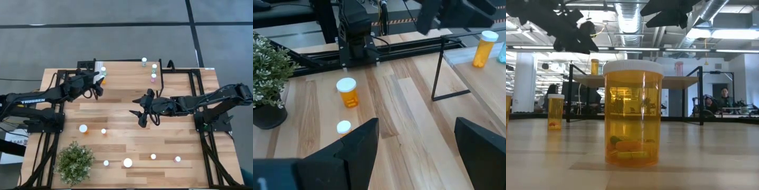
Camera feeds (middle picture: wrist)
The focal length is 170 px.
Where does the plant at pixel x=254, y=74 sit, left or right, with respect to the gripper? Left for the plant at pixel x=254, y=74.
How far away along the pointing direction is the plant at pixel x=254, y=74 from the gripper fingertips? That'd be 0.193m.
